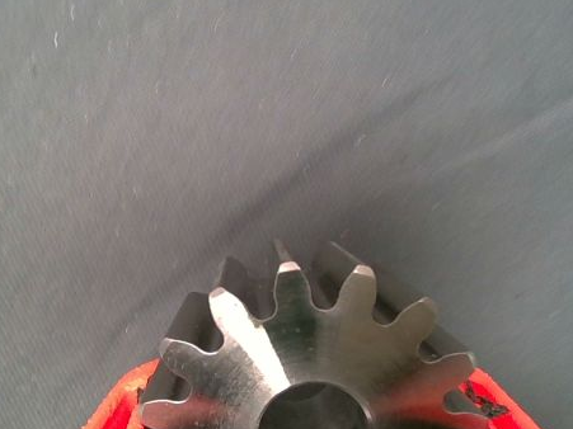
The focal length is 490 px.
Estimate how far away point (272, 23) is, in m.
0.098
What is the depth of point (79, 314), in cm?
10.4
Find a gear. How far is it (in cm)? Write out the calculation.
Position in the image: (323, 377)
Edges: (142, 400), (466, 400)
Size in pixels = 466 - 142 = 324 px
Physical size ~ 4.7 cm
Distance from the camera = focal length * physical size / size in pixels = 490 * 4.7 / 324 = 7.1 cm
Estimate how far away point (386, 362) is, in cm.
6.8
